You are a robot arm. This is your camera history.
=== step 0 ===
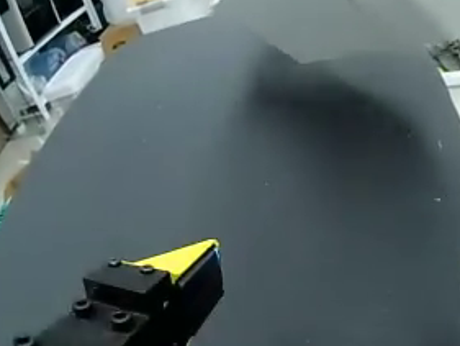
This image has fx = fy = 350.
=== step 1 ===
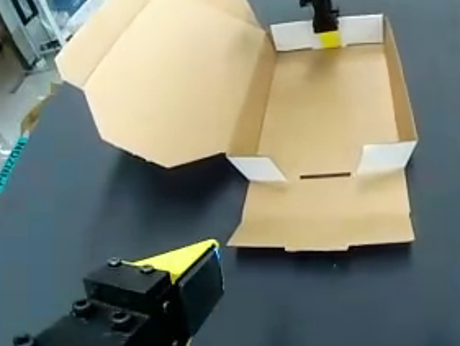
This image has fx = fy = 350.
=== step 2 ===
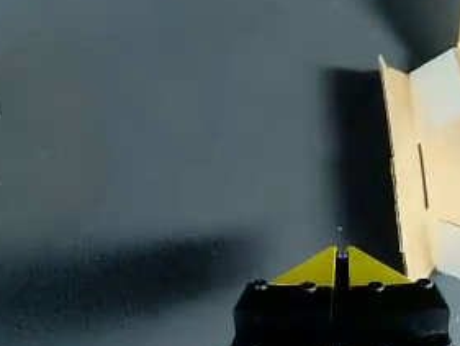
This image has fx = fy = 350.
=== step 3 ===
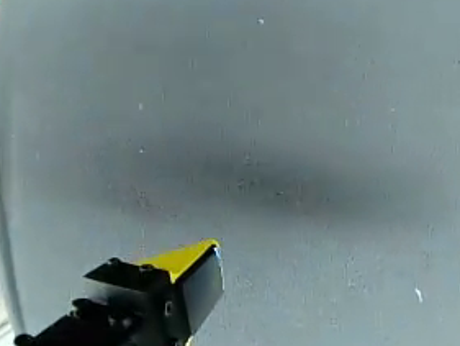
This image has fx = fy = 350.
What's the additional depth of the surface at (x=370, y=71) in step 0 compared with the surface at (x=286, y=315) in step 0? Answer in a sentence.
Compared with the surface at (x=286, y=315) in step 0, the surface at (x=370, y=71) in step 0 is farther from the lens by 166 millimeters.
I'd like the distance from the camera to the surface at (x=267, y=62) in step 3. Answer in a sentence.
The range from the camera to the surface at (x=267, y=62) in step 3 is 153 millimeters.
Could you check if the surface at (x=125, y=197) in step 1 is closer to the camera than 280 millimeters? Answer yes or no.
No.
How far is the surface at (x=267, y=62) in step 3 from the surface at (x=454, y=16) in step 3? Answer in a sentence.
The distance of the surface at (x=267, y=62) in step 3 from the surface at (x=454, y=16) in step 3 is about 95 millimeters.
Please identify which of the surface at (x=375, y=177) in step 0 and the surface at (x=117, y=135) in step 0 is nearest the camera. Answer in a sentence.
Looking at the surface at (x=375, y=177) in step 0 and the surface at (x=117, y=135) in step 0, the camera sits closer to the surface at (x=375, y=177) in step 0.
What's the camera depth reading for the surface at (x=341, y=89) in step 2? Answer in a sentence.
The estimated depth of the surface at (x=341, y=89) in step 2 from the camera is 166 millimeters.
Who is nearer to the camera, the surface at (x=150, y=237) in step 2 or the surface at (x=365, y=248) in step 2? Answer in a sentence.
When the surface at (x=150, y=237) in step 2 and the surface at (x=365, y=248) in step 2 are compared by distance to the camera, the closer is the surface at (x=150, y=237) in step 2.
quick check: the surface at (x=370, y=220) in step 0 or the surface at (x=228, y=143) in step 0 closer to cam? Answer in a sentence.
The nearer to the camera, of the surface at (x=370, y=220) in step 0 and the surface at (x=228, y=143) in step 0, is the surface at (x=370, y=220) in step 0.
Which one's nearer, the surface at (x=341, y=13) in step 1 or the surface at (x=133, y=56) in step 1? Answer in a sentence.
Checking the surface at (x=341, y=13) in step 1 against the surface at (x=133, y=56) in step 1, the one with less depth is the surface at (x=133, y=56) in step 1.
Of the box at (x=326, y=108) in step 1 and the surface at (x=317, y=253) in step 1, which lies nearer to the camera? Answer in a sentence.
Of the box at (x=326, y=108) in step 1 and the surface at (x=317, y=253) in step 1, the camera is closer to the surface at (x=317, y=253) in step 1.
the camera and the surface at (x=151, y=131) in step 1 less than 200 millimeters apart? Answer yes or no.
No.
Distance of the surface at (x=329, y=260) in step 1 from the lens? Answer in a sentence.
The range from the camera to the surface at (x=329, y=260) in step 1 is 244 millimeters.
